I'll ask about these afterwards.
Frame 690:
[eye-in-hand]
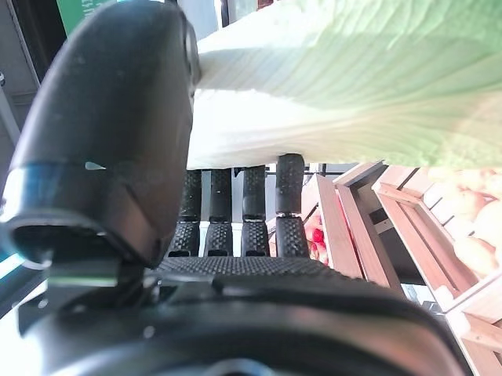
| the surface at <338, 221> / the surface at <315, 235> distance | 169 mm. |
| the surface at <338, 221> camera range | 558 mm. |
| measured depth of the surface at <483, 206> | 472 mm. |
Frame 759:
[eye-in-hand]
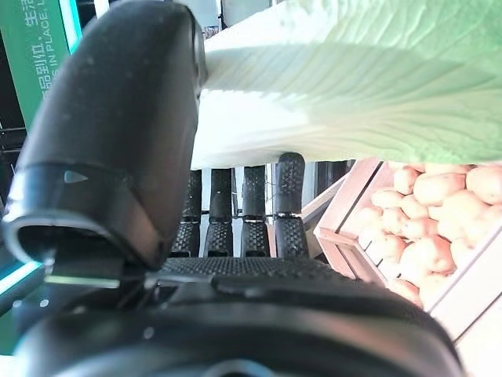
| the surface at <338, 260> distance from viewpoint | 627 mm. |
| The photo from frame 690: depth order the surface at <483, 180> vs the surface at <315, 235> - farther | The surface at <315, 235>. |
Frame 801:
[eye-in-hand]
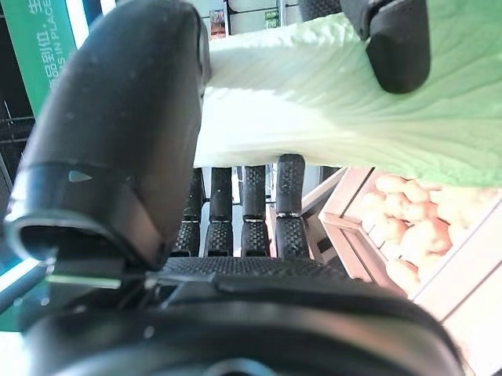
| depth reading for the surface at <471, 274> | 363 mm. |
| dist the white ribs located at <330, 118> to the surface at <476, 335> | 534 mm. |
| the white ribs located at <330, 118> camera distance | 114 mm. |
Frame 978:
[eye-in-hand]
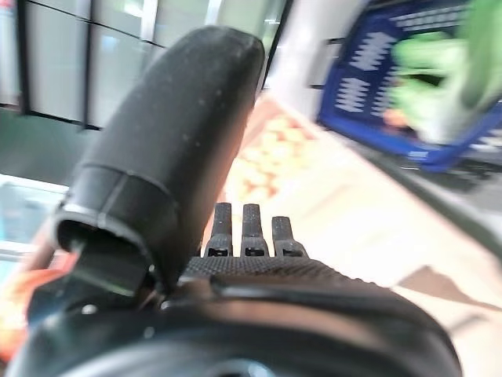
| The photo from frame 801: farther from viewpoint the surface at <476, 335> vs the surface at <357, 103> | The surface at <476, 335>. |
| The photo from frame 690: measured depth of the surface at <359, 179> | 750 mm. |
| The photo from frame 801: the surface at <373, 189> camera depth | 730 mm. |
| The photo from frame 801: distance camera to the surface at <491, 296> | 371 mm. |
